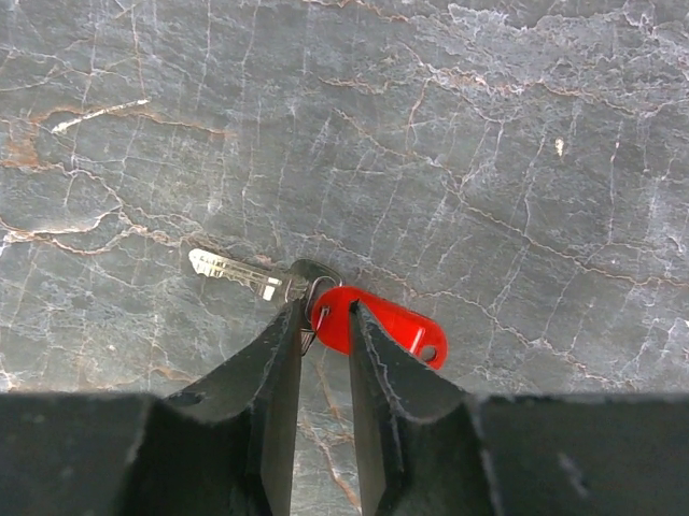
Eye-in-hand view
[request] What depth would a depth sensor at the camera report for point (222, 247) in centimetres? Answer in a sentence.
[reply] Point (222, 247) sits about 15.6 cm away.
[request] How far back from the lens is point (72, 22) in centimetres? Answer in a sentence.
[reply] Point (72, 22) sits about 14.9 cm away.
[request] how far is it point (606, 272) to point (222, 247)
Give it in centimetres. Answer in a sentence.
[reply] That's roughly 13.4 cm.
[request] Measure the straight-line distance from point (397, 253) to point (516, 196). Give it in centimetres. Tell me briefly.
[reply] roughly 4.5 cm
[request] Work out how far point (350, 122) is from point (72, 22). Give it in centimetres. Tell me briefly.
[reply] Around 9.7 cm.
